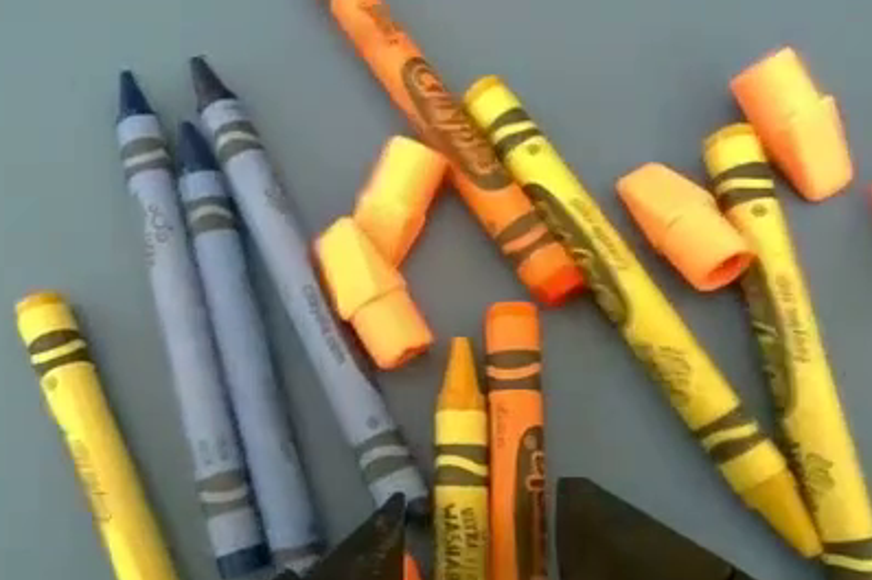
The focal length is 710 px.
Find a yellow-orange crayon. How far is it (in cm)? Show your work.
Position in the image: (656, 333)
Edge pixels: (473, 88), (818, 552)
Size in the image = sqrt((818 - 473)^2 + (552 - 88)^2) = 578 px
Real size: about 9.3 cm
Distance = focal length * real size / size in the image = 710 * 9.3 / 578 = 11.4 cm
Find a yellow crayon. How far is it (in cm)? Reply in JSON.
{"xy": [51, 335], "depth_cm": 11.8}
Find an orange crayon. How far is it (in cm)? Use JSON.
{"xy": [417, 88], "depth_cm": 12.3}
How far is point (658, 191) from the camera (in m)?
0.116
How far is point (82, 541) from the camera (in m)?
0.119
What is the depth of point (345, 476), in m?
0.117
